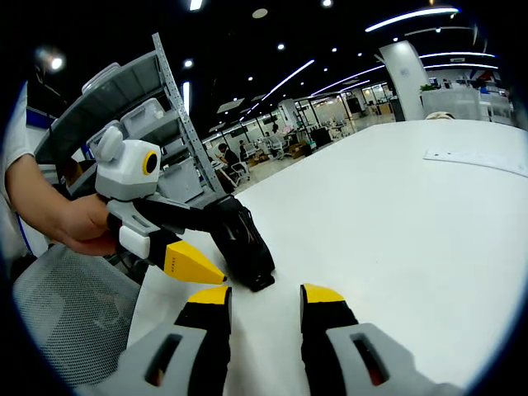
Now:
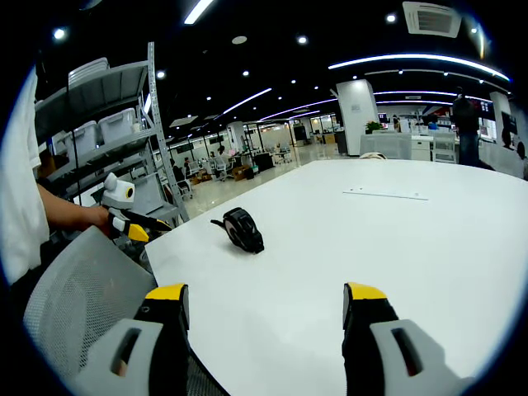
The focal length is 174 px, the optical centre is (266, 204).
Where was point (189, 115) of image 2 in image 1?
[235, 99]
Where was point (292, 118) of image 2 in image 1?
[343, 90]
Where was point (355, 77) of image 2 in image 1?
[396, 40]
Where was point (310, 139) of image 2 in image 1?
[365, 110]
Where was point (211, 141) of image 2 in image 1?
[265, 122]
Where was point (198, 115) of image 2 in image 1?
[244, 98]
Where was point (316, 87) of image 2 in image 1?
[359, 54]
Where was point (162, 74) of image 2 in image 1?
[190, 63]
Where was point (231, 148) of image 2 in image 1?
[285, 125]
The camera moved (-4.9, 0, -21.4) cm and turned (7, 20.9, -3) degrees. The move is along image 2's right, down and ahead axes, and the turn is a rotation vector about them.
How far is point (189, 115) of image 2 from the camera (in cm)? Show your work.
Same point in image 1: (235, 99)
Lens distortion: too large to triangulate
Depth by eye ≈ 469.5 cm
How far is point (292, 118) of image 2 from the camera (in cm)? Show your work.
Same point in image 1: (343, 90)
Lens distortion: too large to triangulate
Depth by eye ≈ 544.8 cm
